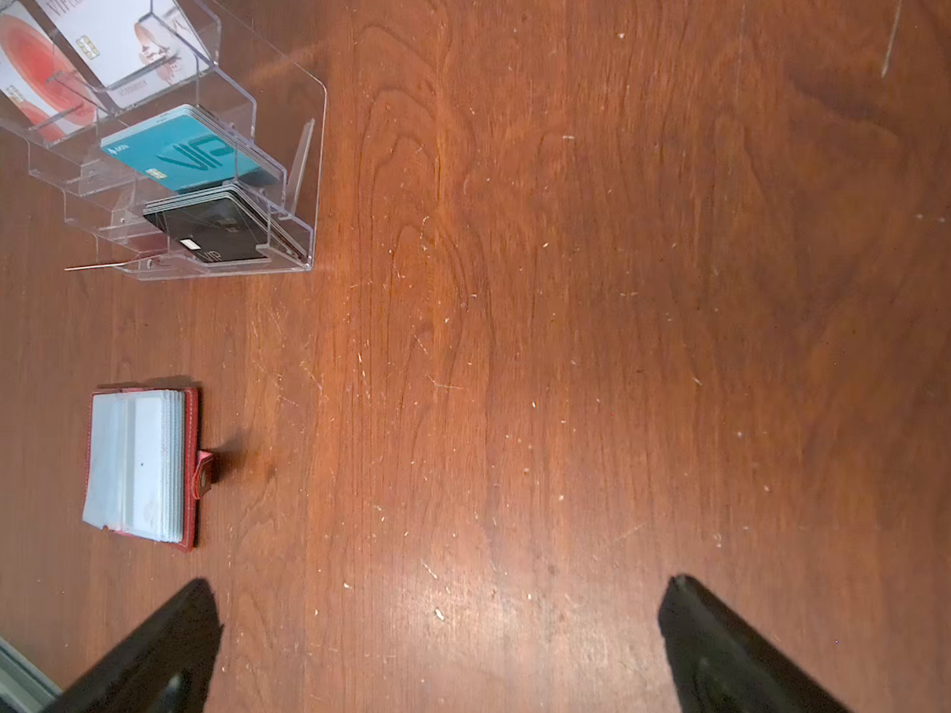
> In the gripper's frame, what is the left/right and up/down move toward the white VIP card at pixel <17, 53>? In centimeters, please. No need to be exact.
Move 23 cm to the left and 11 cm up.
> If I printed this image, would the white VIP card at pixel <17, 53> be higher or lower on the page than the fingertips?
The white VIP card at pixel <17, 53> is higher in the image.
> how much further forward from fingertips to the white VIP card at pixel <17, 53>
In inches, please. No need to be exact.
9 in ahead.
